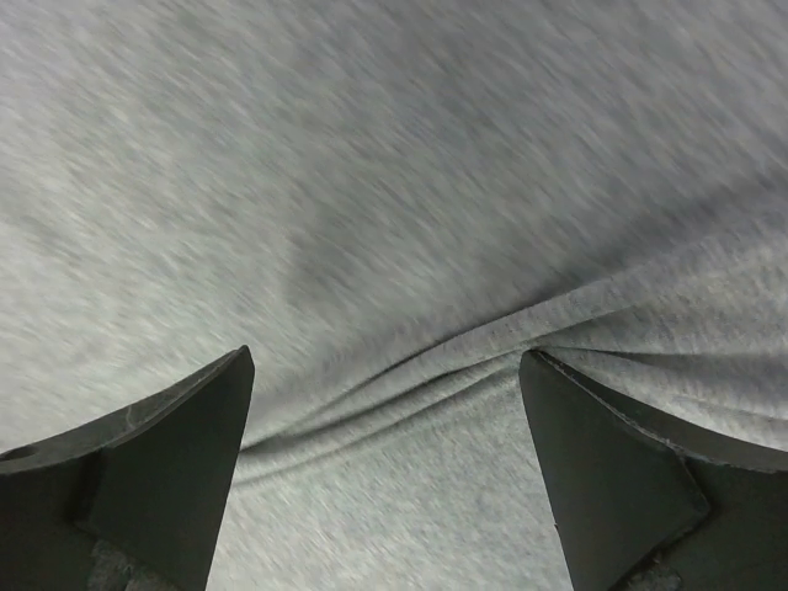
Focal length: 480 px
**Question:** Say whether the grey cloth located at x=398, y=196 is less than 0.03 m from the pincer tips. Return a boolean.
**Answer:** false

